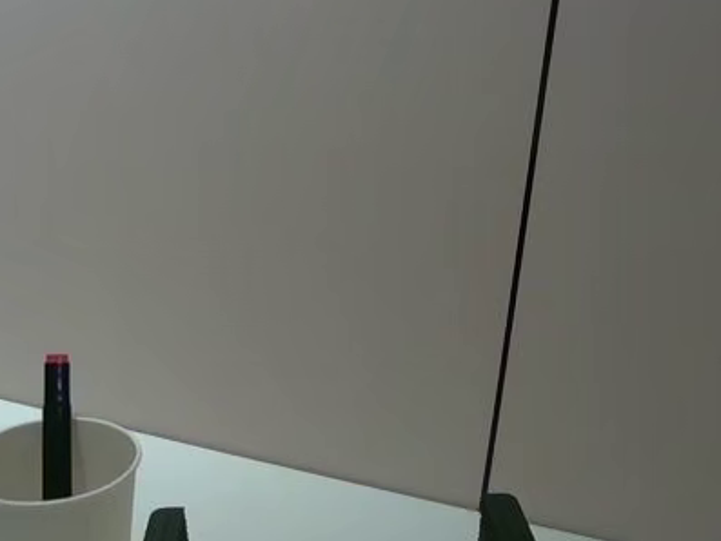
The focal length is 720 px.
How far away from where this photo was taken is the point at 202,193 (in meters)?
0.533

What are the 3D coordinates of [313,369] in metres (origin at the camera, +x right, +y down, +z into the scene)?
(-0.036, 0.076, 0.543)

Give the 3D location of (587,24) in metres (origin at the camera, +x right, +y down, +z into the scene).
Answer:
(0.131, -0.142, 0.431)

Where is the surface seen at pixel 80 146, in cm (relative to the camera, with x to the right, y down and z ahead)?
(-21.9, -9.7, 55.2)

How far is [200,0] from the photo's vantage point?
49.6 cm

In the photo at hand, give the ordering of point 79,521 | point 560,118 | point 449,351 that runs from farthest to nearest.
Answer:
point 449,351, point 560,118, point 79,521

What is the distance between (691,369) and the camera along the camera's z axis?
46.1cm

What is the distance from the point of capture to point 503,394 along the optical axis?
1.652 feet

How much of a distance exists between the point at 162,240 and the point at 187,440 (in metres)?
0.172

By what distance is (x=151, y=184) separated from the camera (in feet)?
1.782

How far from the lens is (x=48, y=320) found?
1.986ft

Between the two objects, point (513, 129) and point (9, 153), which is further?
point (9, 153)

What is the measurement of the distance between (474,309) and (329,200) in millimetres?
126

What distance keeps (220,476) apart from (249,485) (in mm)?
27

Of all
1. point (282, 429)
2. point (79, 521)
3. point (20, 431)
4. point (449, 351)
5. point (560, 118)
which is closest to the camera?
point (79, 521)

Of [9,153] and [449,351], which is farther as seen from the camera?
[9,153]

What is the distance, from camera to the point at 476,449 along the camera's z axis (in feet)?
1.707

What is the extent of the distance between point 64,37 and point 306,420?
0.345 meters

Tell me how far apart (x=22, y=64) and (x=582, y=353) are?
0.467 m

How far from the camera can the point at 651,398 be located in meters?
0.473

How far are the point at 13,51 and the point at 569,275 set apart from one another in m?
0.446

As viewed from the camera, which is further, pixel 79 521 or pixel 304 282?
pixel 304 282

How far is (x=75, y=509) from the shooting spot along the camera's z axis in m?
0.321
